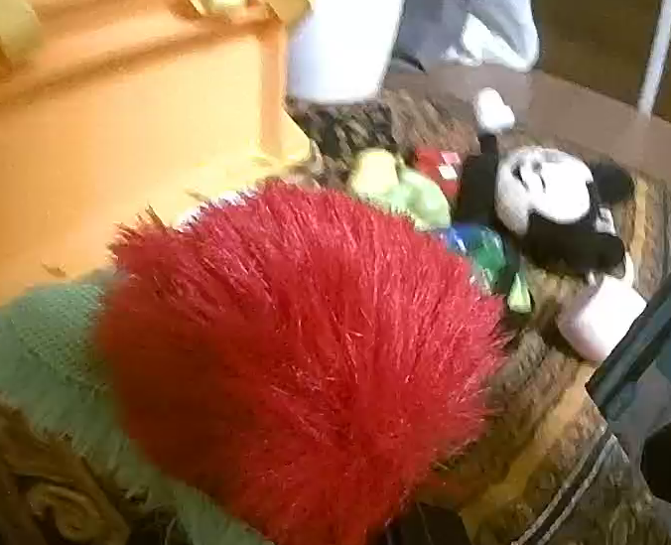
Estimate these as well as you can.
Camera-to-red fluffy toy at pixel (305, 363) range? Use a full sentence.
The red fluffy toy at pixel (305, 363) lies at roughly 83 millimetres from the camera.
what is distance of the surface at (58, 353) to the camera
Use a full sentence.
The estimated depth of the surface at (58, 353) from the camera is 86 millimetres.
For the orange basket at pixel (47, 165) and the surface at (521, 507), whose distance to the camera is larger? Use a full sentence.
Between the orange basket at pixel (47, 165) and the surface at (521, 507), the one lying at greater depth is the orange basket at pixel (47, 165).
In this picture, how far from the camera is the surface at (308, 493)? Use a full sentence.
Measured from the camera, the surface at (308, 493) is 81 millimetres away.
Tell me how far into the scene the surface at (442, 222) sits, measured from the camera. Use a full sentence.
The estimated depth of the surface at (442, 222) from the camera is 296 millimetres.
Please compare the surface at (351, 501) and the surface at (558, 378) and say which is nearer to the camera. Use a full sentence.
Of the surface at (351, 501) and the surface at (558, 378), the camera is closer to the surface at (351, 501).
